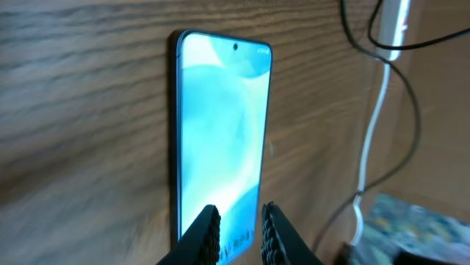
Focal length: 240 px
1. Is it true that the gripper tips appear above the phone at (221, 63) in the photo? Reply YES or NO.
NO.
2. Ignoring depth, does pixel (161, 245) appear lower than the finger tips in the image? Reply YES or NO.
YES.
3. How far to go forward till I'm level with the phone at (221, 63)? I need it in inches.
The approach-axis offset between the TCP and the phone at (221, 63) is 2.5 inches.
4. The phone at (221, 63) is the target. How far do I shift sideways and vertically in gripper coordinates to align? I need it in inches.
The sideways and vertical offset from the gripper's axis to the phone at (221, 63) is 0.3 inches left and 1.9 inches up.
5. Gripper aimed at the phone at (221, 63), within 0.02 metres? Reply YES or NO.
NO
